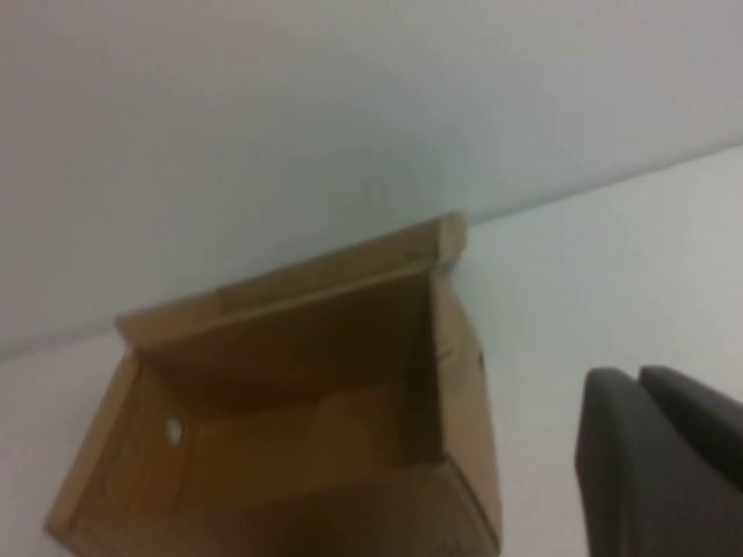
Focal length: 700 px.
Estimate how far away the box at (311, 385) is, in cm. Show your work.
True span ≈ 34.1 cm
Opposite edges: (110, 385), (485, 385)
Apparent span = 485 - 110 = 375 px
Depth = focal length × true span / apparent span = 700 × 34.1 / 375 = 63.7 cm
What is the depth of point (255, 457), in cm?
67.5
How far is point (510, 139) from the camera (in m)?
0.741
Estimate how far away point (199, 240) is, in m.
0.868
